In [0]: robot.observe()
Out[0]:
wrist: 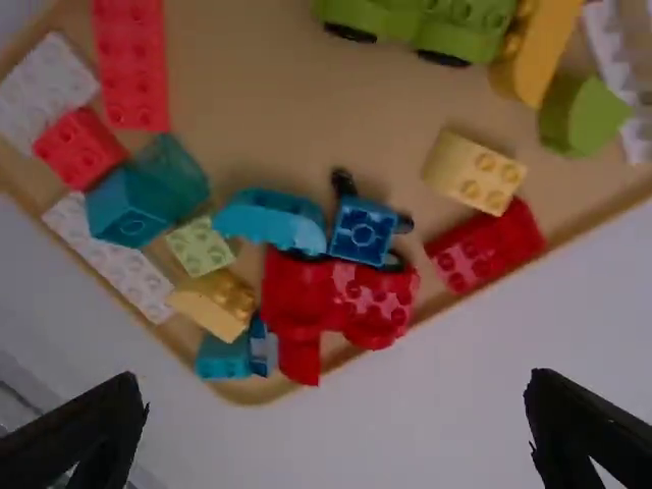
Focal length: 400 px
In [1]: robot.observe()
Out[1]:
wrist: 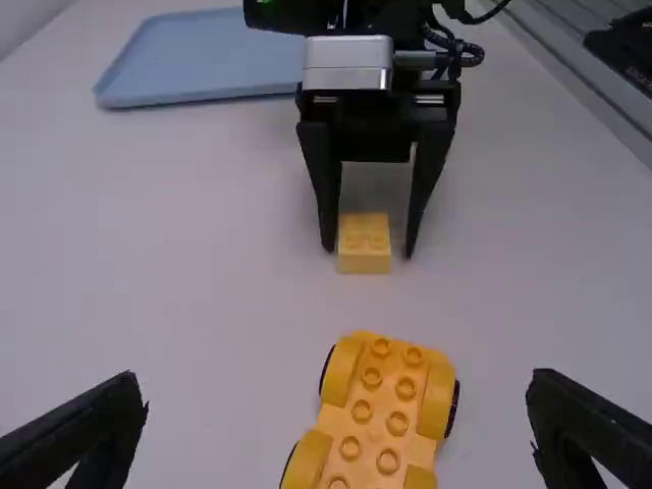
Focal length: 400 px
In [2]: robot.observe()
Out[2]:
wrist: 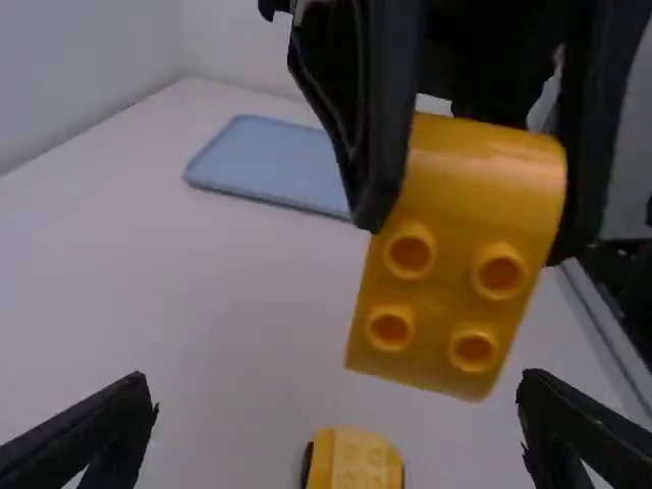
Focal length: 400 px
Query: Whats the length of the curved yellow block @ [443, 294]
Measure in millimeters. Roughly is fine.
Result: 53 millimetres
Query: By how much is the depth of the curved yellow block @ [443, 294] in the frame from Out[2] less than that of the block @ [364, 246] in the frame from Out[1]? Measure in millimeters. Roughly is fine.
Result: 177 millimetres
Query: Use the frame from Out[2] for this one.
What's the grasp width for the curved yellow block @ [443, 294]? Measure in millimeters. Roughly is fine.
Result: 29 millimetres
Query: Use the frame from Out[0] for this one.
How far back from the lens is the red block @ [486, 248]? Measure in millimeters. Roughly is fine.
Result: 235 millimetres
